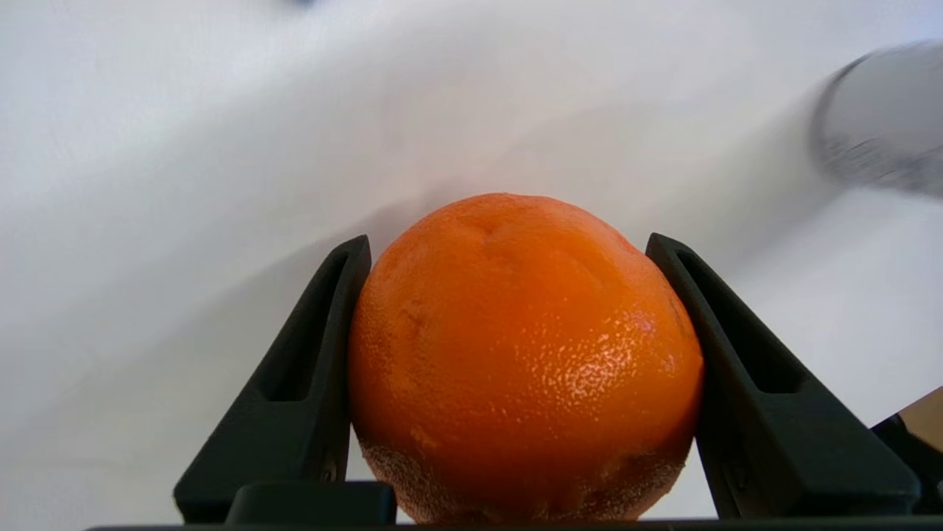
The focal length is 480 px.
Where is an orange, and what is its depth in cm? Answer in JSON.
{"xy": [525, 366], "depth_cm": 7.0}
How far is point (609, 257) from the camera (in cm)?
8.2
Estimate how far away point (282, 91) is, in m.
0.133
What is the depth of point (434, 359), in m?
0.074
